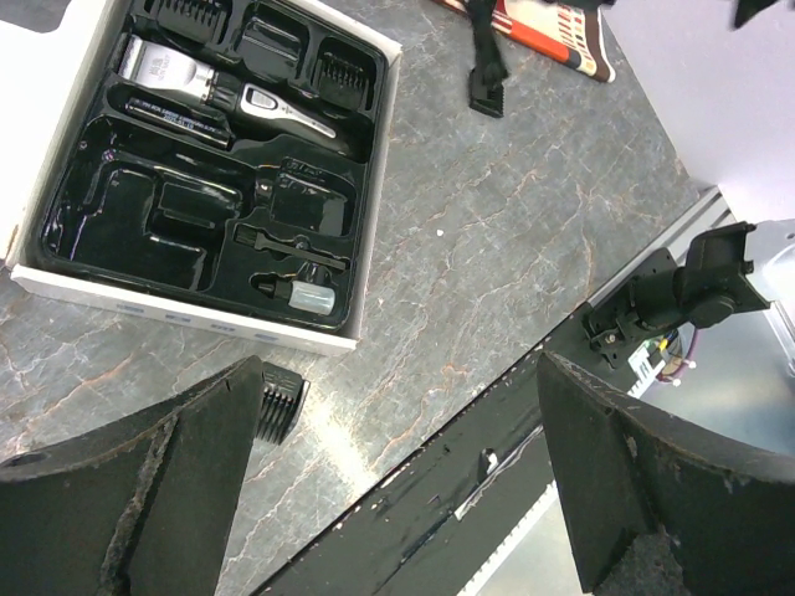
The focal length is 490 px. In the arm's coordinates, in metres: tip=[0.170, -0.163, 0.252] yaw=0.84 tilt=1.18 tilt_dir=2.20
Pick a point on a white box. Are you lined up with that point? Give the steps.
White box: at (56, 65)
Going straight down, the gripper lands at: (250, 399)
Offset right in the image ≈ -0.140 m
Offset up in the image ≈ 0.192 m
Image right, in the arm's axes = (cos(yaw), sin(yaw)) = (cos(0.84), sin(0.84)) = (0.667, 0.745)
Image up, in the arm's axes = (-sin(yaw), cos(yaw)) = (-0.745, 0.667)
Move = offset right * image right + offset up * image up = -0.140 * (0.667, 0.745) + 0.192 * (-0.745, 0.667) = (-0.236, 0.024) m
Goal = tip + move = (0.170, -0.163) + (-0.236, 0.024) = (-0.066, -0.139) m
Distance to move = sqrt((-0.236)^2 + 0.024^2) = 0.237 m
Lined up (within 0.02 m)? 0.237 >= 0.02, so no
